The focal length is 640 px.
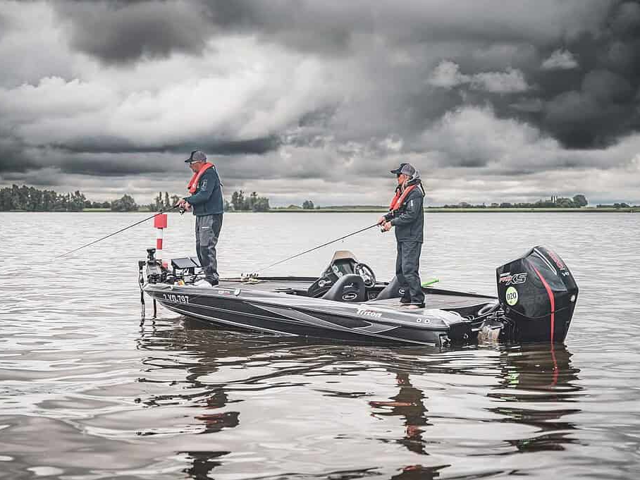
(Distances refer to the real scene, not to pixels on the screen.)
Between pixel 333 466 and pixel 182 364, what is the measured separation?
382 centimetres

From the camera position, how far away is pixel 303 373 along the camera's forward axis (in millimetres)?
7273

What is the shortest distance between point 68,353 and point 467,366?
16.8ft

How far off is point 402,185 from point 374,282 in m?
1.94

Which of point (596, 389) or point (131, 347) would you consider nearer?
point (596, 389)

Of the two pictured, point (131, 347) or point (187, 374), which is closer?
point (187, 374)

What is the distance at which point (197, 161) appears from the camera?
1133 cm

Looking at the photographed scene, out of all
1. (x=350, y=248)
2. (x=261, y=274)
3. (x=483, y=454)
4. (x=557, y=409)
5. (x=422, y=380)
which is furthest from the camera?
(x=350, y=248)

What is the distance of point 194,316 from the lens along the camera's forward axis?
408 inches

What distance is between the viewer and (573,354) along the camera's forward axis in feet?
27.3

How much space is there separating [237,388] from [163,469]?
219 cm

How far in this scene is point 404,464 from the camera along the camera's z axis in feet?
14.6

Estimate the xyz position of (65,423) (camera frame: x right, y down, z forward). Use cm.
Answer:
(-214, 154, 537)

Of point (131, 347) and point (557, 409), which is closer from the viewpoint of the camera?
point (557, 409)

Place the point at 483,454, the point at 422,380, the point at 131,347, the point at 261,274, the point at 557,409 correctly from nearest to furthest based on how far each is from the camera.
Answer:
the point at 483,454, the point at 557,409, the point at 422,380, the point at 131,347, the point at 261,274

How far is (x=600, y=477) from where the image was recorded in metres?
4.22

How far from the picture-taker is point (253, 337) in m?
9.59

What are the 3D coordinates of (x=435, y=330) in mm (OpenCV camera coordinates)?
(1469, 1144, 8086)

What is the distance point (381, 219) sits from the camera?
31.0 feet

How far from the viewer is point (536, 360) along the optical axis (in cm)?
785

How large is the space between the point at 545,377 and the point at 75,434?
4.85 meters

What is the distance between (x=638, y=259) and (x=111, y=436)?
81.6ft

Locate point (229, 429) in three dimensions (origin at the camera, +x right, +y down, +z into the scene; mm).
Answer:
(-741, 1552, 5223)
